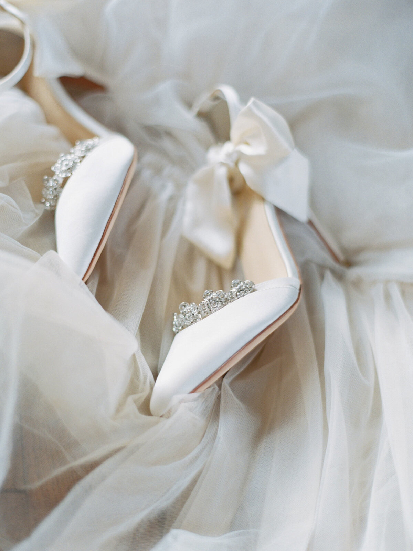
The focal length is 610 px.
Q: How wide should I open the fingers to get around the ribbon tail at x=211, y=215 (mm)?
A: About 36mm across.
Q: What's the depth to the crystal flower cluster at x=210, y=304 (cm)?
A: The depth is 38.4cm.
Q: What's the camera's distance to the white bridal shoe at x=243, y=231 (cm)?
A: Depth: 43.1cm.
